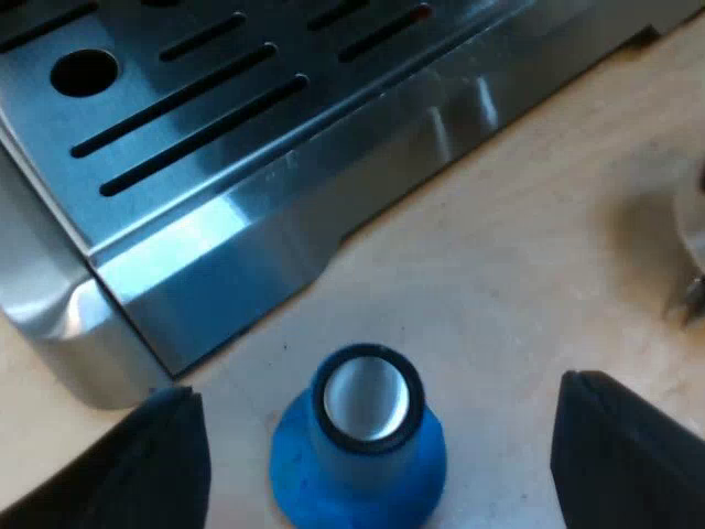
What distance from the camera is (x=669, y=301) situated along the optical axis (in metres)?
0.232

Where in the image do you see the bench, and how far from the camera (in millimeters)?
[529,276], 234 millimeters

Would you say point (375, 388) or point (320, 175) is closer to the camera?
point (375, 388)

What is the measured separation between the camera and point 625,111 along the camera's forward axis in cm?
27.1

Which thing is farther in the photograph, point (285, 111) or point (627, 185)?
point (627, 185)

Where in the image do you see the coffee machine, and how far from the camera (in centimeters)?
(275, 231), 18.6 centimeters

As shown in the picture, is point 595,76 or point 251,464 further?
point 595,76

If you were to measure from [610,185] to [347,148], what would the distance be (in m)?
0.116

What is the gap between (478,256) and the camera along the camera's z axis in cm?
23.7

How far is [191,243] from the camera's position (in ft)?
0.566

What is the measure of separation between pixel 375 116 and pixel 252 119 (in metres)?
0.035

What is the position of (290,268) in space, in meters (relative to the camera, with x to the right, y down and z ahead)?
(-0.021, -0.004, 0.199)

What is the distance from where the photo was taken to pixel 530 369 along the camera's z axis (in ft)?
0.714

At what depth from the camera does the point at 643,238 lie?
244 mm

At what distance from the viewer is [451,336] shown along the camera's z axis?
0.222 meters

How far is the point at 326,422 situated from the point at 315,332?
0.278ft

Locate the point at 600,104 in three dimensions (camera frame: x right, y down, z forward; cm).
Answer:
(9.7, -7.2, 27.3)

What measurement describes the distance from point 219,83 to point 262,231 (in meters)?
0.049

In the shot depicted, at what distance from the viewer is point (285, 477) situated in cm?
18.7

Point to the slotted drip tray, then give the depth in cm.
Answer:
[198, 110], 18.9 cm

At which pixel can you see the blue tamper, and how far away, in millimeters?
[358,441], 134 millimeters
